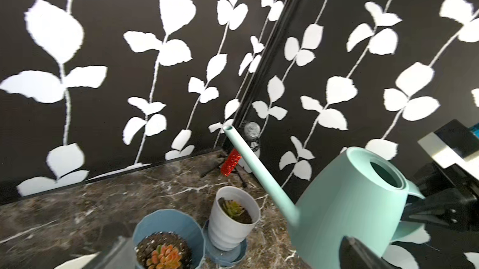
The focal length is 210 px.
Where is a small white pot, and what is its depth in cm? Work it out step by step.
Pixel: (228, 231)
Edges: (212, 206), (249, 233)
Size in the image = sqrt((249 - 212)**2 + (233 - 206)**2) = 46 px
True size ~ 11.0 cm
Distance from the camera = focal length * true size / size in the image = 210 * 11.0 / 46 = 50.2 cm
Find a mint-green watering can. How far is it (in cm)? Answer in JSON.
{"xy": [353, 200], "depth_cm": 26.1}
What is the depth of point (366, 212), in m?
0.26
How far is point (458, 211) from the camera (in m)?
0.26
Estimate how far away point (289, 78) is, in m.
0.88
